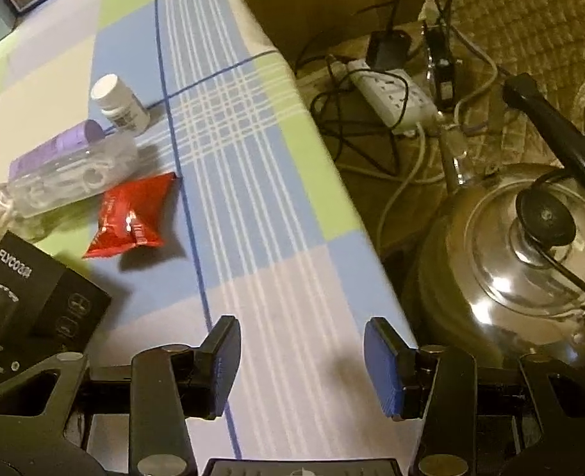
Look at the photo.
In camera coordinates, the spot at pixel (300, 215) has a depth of 27 cm.
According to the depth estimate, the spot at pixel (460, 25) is 74 cm from the camera.
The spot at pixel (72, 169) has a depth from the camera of 29 cm.
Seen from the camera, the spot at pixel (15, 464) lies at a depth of 5 cm.
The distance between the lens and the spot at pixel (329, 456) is 20 cm.
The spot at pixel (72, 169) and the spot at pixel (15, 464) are 27 cm apart.
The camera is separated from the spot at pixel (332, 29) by 88 cm.
